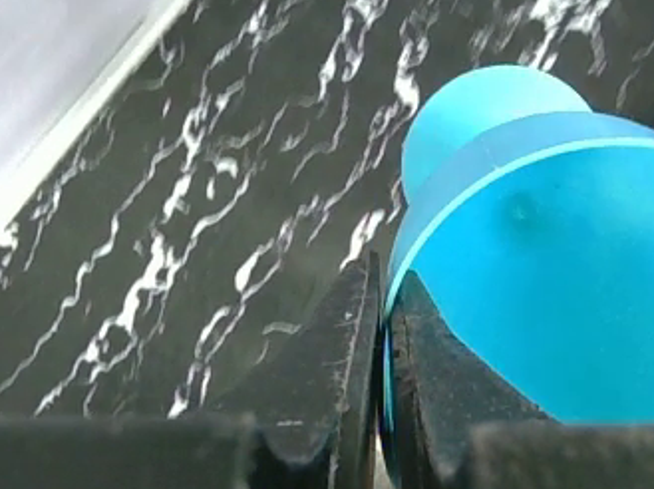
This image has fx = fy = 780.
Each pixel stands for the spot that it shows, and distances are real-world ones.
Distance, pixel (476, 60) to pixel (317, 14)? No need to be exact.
5 inches
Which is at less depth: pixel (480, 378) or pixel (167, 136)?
pixel (480, 378)
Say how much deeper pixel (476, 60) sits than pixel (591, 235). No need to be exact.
17 inches
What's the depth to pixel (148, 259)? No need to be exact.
21 inches
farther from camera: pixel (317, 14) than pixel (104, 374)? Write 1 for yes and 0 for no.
1
